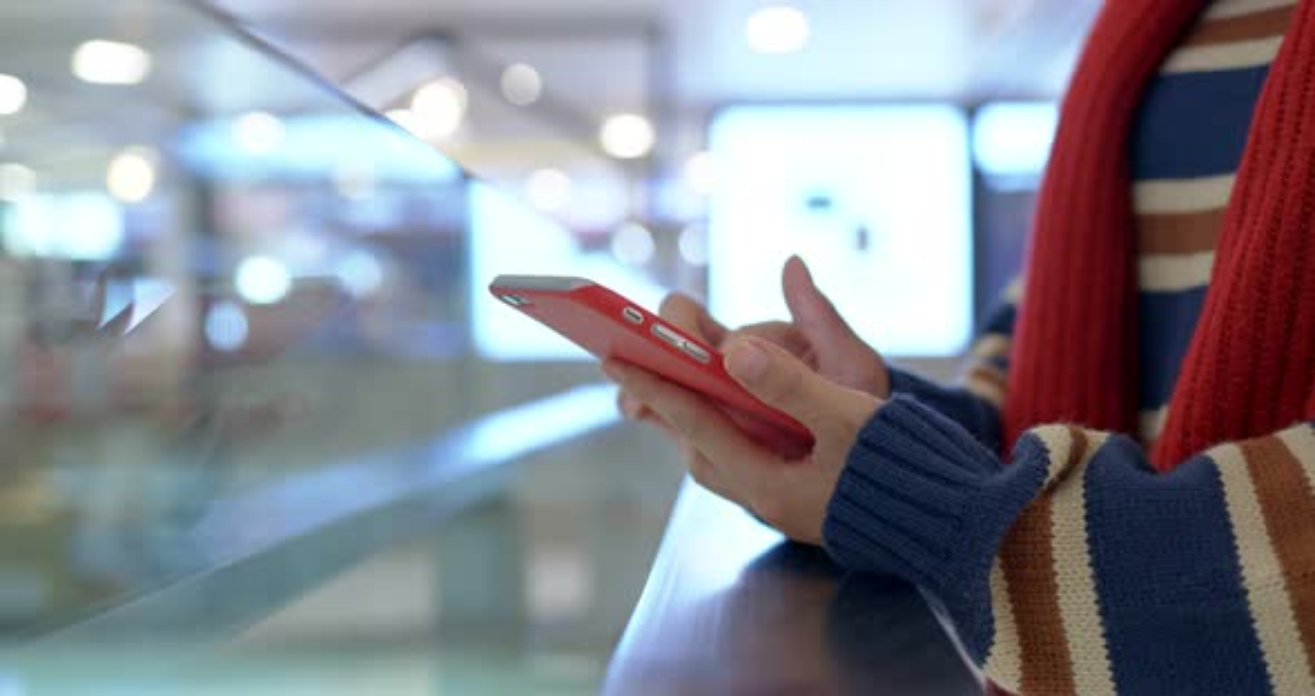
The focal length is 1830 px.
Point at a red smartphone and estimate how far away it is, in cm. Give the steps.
Position in the image: (645, 346)
Opposite edges: (504, 275), (812, 438)
Apparent size = √((812 − 504)² + (438 − 275)²) = 348 px
Actual size ≈ 14.0 cm
Depth = focal length × actual size / apparent size = 1830 × 14.0 / 348 = 73.6 cm
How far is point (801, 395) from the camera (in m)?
0.723
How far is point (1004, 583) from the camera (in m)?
0.709
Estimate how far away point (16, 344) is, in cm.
93.1
